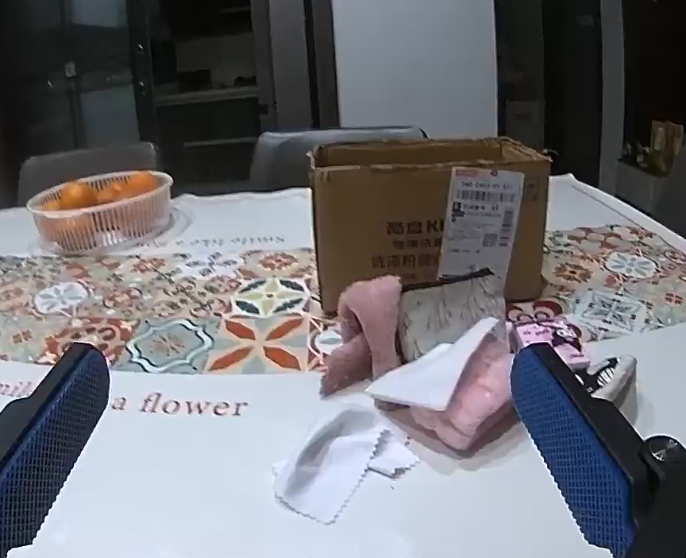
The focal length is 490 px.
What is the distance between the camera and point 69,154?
94.9cm

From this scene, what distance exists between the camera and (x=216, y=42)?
3.45 metres

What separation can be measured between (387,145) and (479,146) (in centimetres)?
11.3

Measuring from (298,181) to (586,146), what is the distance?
9.125 ft

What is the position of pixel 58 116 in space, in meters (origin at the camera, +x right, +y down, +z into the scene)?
(-1.207, -0.656, 1.732)

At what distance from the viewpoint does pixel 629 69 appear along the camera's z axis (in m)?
2.27

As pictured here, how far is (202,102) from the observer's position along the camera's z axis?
11.204ft

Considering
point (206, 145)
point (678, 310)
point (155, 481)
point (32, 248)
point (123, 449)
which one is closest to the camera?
point (155, 481)

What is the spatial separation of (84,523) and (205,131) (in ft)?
11.78

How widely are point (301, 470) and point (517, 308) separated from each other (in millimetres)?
294

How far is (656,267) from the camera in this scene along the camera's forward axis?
1.765 feet

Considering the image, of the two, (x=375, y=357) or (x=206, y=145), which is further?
(x=206, y=145)

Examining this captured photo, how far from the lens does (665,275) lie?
1.697 feet

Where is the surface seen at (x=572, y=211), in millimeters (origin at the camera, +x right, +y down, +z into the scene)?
(383, -100, 744)

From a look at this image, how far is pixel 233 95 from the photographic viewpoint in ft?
11.11

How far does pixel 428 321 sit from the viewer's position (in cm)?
39.1

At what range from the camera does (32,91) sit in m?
1.68

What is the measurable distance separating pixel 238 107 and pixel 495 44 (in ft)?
7.67

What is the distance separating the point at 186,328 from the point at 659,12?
3.02 metres

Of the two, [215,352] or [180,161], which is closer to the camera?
[215,352]

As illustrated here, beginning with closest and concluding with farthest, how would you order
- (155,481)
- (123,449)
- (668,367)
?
(155,481)
(123,449)
(668,367)

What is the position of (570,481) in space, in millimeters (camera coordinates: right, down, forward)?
(44, 41, 83)
